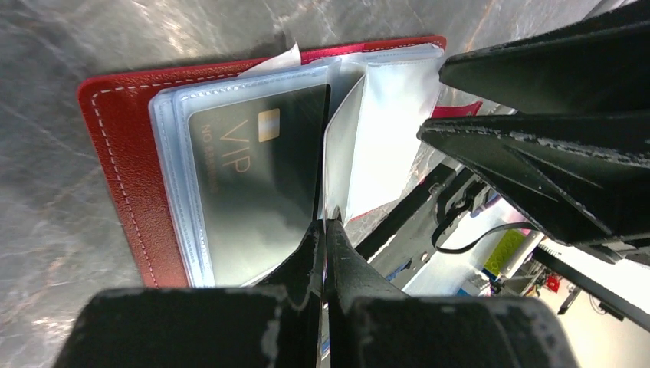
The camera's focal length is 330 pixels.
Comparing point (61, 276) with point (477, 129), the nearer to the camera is point (61, 276).
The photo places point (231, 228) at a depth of 0.14 metres.
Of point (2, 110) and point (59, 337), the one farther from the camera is point (59, 337).
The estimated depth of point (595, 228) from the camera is 0.13 metres.
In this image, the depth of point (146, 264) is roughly 0.12 metres.
